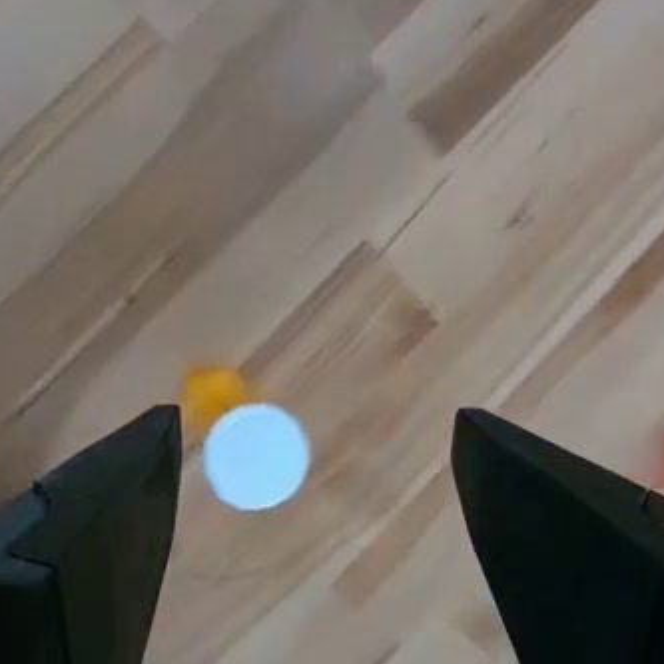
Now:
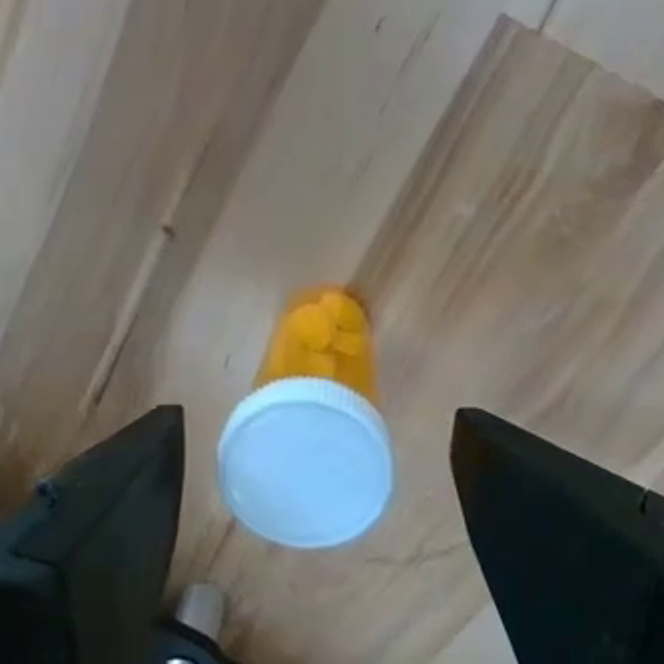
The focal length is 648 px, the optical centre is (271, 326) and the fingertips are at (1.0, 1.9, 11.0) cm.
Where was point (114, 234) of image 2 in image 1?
[87, 291]
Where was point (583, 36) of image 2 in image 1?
[401, 263]
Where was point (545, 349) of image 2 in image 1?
[342, 433]
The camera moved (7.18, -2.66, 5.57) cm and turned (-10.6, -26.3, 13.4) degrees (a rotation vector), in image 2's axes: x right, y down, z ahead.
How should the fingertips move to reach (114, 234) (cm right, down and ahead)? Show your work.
Match in image 1: (87, 291)
Lens distortion: small
Corrected for the turn = (87, 291) rotated by (10.6, 26.3, -13.4) degrees = (370, 178)
Disparity in x = 370 − 114 = 256 px
Pixels from centre = 370 − 271 = 99 px
Depth = (focal length × move right − pixels from centre × move ahead) ÷ disparity = (648 × 7.18 − 99 × 5.57) ÷ 256 = (4652.64 − 551.43) ÷ 256 = 4101.21 ÷ 256 = 16.0 cm
Right of the camera = (x − centre x) × depth ÷ focal length = (114 − 271) × 16.0 ÷ 648 = -3.9 cm
Down from the camera = (y − centre y) × depth ÷ focal length = (234 − 326) × 16.0 ÷ 648 = -2.3 cm
From the fingertips = (right, down, depth) − fingertips = (-3.9, -2.3, 16.0) − (1.0, 1.9, 11.0) = (-4.9, -4.2, 5.0) cm
Between the fingers? no
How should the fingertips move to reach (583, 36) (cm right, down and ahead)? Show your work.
Match in image 1: (401, 263)
Lens distortion: small
Corrected for the turn = (401, 263) rotated by (10.6, 26.3, -13.4) degrees = (742, 28)
Disparity in x = 742 − 583 = 159 px
Pixels from centre = 742 − 271 = 471 px
Depth = (focal length × move right − pixels from centre × move ahead) ÷ disparity = (648 × 7.18 − 471 × 5.57) ÷ 159 = (4652.64 − 2623.47) ÷ 159 = 2029.17 ÷ 159 = 12.8 cm
Right of the camera = (x − centre x) × depth ÷ focal length = (583 − 271) × 12.8 ÷ 648 = 6.2 cm
Down from the camera = (y − centre y) × depth ÷ focal length = (36 − 326) × 12.8 ÷ 648 = -5.7 cm
From the fingertips = (right, down, depth) − fingertips = (6.2, -5.7, 12.8) − (1.0, 1.9, 11.0) = (5.2, -7.6, 1.8) cm
Between the fingers? no
